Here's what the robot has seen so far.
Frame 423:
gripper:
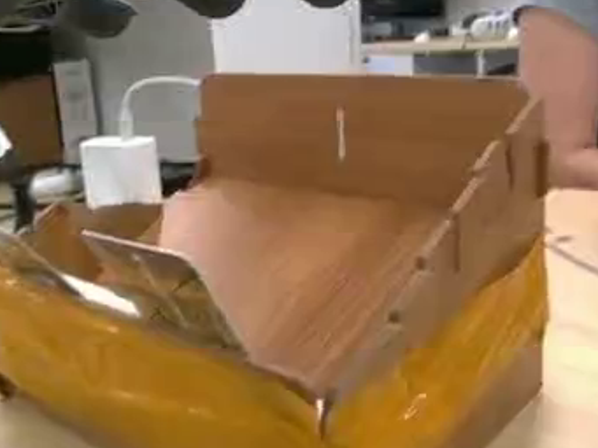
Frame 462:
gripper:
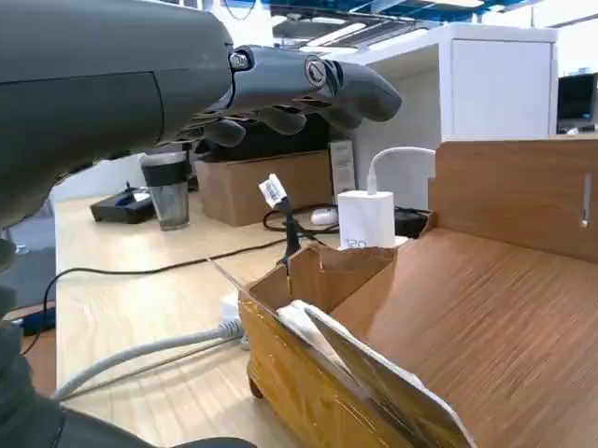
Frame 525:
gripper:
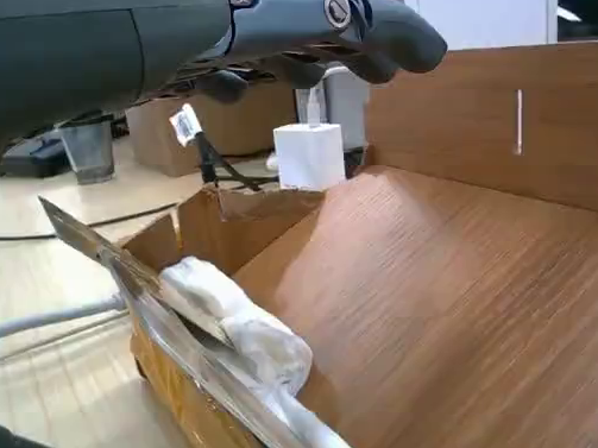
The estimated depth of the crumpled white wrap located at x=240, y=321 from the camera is 195 mm.
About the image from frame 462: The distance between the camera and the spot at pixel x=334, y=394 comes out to 145 mm.
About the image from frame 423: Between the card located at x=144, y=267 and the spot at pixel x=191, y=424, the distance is 61 mm.
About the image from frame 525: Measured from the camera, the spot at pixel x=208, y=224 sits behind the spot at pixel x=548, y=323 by 96 mm.
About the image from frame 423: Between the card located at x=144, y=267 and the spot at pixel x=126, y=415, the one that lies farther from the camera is the spot at pixel x=126, y=415.
